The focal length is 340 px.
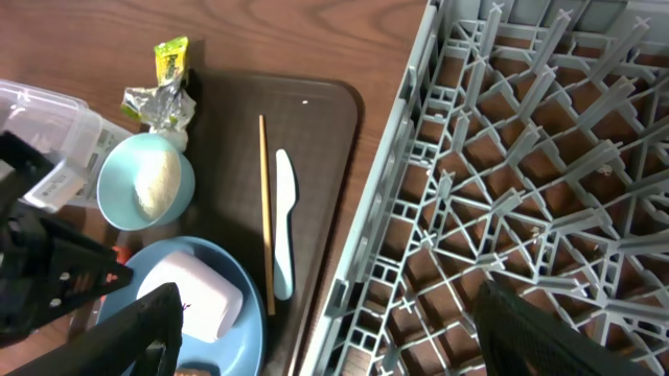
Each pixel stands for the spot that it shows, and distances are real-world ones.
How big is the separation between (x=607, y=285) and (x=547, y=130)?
0.153m

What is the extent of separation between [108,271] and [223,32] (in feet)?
1.188

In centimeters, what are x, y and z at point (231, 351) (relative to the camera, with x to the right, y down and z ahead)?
(-11.0, 18.2, 37.2)

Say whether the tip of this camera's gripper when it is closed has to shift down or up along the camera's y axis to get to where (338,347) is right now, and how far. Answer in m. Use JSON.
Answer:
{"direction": "down", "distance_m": 0.123}

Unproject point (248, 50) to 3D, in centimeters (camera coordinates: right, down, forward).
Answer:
(-11.7, -19.2, 47.7)

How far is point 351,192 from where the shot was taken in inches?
15.11

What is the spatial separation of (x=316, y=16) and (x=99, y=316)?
45.8 cm

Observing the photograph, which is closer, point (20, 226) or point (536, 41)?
point (20, 226)

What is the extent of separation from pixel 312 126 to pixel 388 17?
0.173m

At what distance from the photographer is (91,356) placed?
0.216 ft

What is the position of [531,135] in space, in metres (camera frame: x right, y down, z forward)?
(0.160, -0.041, 0.270)

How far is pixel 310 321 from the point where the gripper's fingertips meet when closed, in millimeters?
288

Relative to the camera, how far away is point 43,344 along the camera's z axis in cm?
44.6

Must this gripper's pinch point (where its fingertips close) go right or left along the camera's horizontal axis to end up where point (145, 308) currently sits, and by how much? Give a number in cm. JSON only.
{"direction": "left", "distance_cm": 4.6}

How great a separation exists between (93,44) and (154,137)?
11.67 inches

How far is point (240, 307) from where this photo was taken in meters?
0.370

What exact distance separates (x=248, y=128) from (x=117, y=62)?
28.9 centimetres

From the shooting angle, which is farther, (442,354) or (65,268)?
(442,354)

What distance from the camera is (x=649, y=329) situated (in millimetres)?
279

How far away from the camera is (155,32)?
539 mm

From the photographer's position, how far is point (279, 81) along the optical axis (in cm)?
44.6

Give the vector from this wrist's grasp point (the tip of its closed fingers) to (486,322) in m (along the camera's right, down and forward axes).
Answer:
(0.044, 0.004, 0.001)

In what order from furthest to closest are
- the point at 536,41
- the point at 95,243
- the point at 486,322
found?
the point at 536,41, the point at 95,243, the point at 486,322

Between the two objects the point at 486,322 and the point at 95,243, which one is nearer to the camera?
the point at 486,322

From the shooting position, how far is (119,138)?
45.2cm

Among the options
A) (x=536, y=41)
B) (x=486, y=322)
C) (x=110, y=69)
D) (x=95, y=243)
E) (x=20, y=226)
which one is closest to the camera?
(x=486, y=322)

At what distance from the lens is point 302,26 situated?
1.518 ft
